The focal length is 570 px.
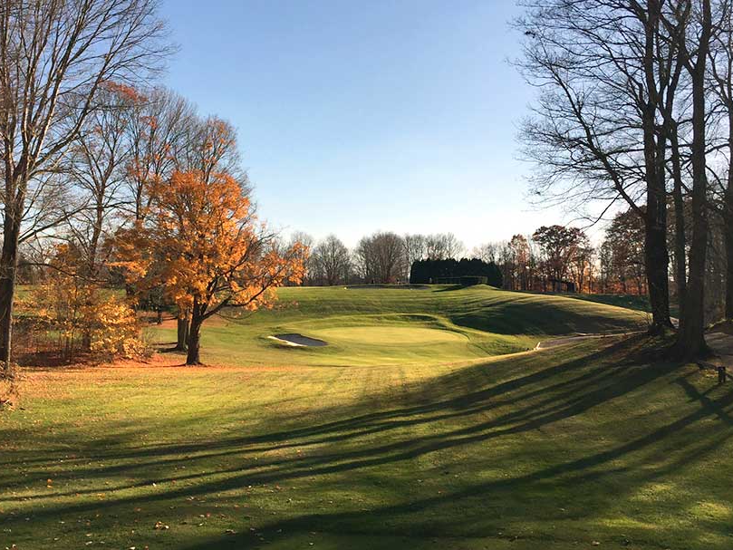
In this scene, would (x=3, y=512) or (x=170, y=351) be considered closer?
(x=3, y=512)

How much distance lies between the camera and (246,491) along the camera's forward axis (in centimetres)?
724

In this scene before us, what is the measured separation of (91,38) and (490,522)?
57.6 feet

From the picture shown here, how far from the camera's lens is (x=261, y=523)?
6.07m

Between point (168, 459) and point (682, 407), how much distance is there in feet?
30.2

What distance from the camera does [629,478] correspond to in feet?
25.0

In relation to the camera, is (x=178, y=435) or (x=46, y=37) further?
(x=46, y=37)

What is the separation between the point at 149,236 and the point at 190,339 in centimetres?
506

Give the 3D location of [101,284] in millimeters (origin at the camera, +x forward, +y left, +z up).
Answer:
(23713, 11248, -384)

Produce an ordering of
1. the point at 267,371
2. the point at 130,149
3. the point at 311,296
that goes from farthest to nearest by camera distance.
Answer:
the point at 311,296, the point at 130,149, the point at 267,371

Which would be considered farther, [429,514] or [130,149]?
[130,149]

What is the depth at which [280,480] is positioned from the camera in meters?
7.77

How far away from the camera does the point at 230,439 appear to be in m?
10.3

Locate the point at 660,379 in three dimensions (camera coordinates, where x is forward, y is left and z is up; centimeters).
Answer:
(1282, -648, -231)

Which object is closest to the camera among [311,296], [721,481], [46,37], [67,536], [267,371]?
[67,536]

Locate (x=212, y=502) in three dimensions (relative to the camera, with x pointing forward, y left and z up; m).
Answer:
(6.78, 1.86, -2.73)

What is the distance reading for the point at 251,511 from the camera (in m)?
6.47

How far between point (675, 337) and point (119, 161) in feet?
82.3

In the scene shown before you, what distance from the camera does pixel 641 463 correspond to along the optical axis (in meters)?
8.26

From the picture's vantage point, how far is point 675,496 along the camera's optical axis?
22.7ft

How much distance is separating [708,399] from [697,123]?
7.02m

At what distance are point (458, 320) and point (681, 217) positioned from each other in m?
36.8

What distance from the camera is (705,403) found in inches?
429
